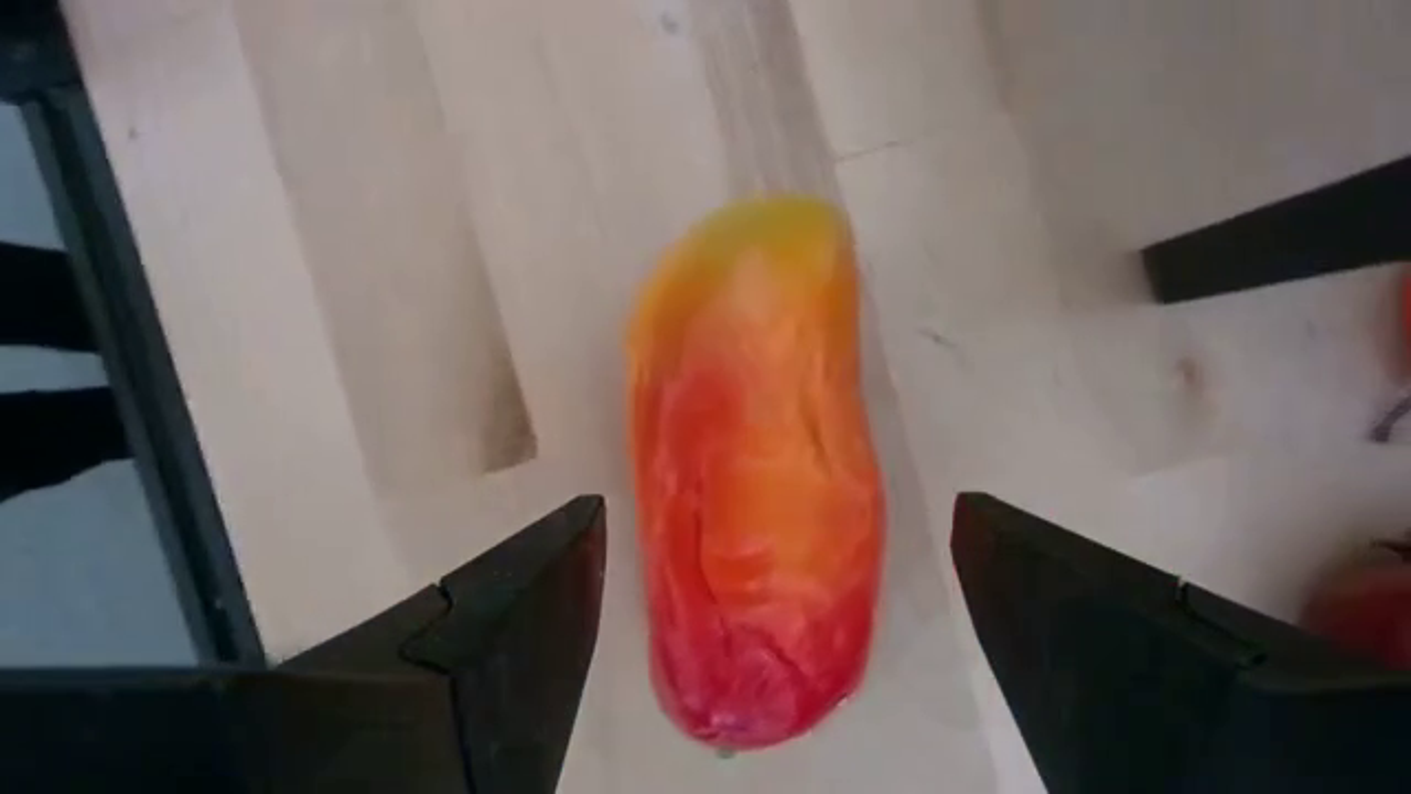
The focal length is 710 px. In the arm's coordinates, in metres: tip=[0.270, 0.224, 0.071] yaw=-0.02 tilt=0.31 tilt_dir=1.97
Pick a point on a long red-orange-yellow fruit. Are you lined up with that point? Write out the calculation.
Long red-orange-yellow fruit: at (752, 444)
Spot straight below the gripper: (783, 488)
Gap right in the picture ≈ -0.005 m
Gap up in the picture ≈ 0.009 m
Picture right, in the arm's axes = (cos(yaw), sin(yaw)) = (cos(-0.02), sin(-0.02)) = (1.000, -0.020)
Picture up, in the arm's axes = (-sin(yaw), cos(yaw)) = (0.020, 1.000)
Move = gap right × picture right + gap up × picture up = -0.005 × (1.000, -0.020) + 0.009 × (0.020, 1.000) = (-0.005, 0.009) m
Target = tip + move = (0.270, 0.224) + (-0.005, 0.009) = (0.265, 0.233) m
Distance to move = √((-0.005)² + 0.009²) = 0.010 m
Lined up (within 0.02 m)? 0.010 < 0.02, so yes
